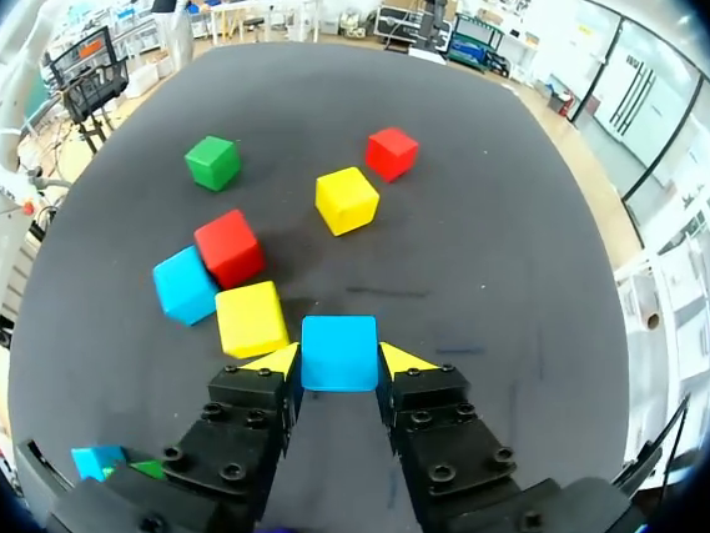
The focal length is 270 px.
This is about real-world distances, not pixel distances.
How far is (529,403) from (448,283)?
0.11m

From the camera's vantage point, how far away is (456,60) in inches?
108.08

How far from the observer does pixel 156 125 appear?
21.9cm

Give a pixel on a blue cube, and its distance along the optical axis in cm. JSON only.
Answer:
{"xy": [337, 348], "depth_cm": 10.4}

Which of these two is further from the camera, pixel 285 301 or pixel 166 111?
pixel 166 111

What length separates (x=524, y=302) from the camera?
0.577ft

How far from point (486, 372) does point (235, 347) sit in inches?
5.90

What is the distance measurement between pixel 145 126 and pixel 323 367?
1.150 ft

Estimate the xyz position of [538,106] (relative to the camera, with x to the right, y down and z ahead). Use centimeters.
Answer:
(261.0, -218.5, 251.5)

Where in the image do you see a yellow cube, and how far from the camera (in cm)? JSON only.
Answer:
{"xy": [252, 318], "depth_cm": 11.8}

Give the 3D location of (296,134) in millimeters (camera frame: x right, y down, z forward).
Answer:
(-56, -127, 227)

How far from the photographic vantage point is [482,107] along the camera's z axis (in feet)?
1.05

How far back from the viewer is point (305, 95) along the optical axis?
0.870 ft

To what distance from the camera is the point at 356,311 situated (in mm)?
158

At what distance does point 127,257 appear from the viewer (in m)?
0.15

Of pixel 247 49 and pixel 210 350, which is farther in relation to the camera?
pixel 247 49

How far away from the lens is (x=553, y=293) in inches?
7.22

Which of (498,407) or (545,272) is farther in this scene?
(545,272)

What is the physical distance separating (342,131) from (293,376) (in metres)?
0.23

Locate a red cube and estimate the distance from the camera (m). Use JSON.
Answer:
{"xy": [228, 245], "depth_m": 0.134}
